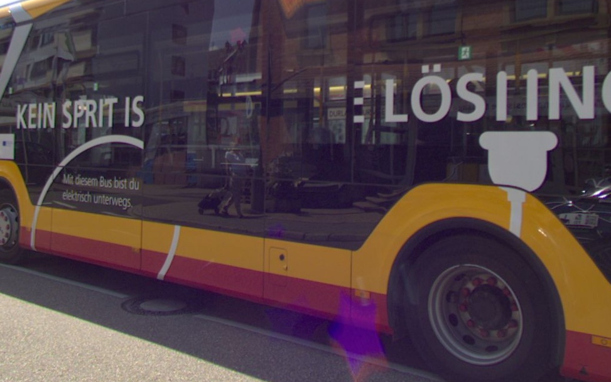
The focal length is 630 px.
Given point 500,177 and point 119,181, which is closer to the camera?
point 500,177

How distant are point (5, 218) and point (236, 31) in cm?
407

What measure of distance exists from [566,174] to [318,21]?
8.29ft

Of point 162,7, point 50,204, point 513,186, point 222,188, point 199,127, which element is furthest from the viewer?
point 199,127

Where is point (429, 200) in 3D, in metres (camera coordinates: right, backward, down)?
(0.76, -4.01, 0.05)

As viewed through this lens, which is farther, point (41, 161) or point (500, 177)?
point (41, 161)

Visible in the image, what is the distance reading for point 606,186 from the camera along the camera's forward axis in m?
3.48

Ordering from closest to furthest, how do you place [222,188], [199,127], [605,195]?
[605,195] < [222,188] < [199,127]

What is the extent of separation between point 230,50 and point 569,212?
149 inches

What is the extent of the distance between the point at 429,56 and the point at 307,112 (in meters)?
3.56

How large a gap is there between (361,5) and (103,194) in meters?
3.32

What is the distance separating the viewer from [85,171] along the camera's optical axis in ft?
21.3

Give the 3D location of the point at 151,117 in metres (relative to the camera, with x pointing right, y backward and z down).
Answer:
(-1.46, -5.80, -0.67)

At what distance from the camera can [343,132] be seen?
5.14 meters

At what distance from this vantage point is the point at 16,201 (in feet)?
24.6

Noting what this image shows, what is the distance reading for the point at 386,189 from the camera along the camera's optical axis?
4.18m

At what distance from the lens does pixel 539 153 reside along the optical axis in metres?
3.65

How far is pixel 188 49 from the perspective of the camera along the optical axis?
6.61 meters

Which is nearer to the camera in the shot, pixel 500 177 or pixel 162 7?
pixel 500 177

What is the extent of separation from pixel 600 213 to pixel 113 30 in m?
4.64

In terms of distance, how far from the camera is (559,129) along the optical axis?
3574 mm

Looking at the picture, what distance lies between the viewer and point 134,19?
19.2ft

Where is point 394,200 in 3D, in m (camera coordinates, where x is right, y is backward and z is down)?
(0.58, -4.26, 0.05)
